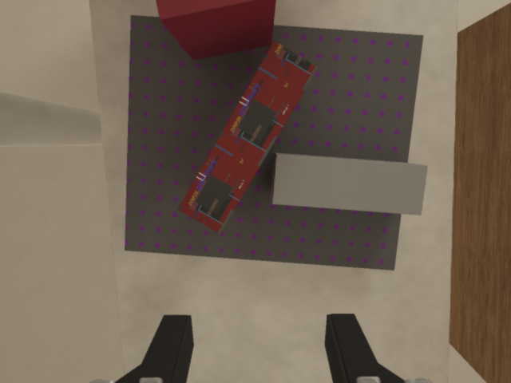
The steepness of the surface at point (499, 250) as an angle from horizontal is 90 degrees.
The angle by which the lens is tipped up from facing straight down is 7 degrees.
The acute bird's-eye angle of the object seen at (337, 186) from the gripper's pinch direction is 5 degrees.
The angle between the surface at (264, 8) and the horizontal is 90 degrees.
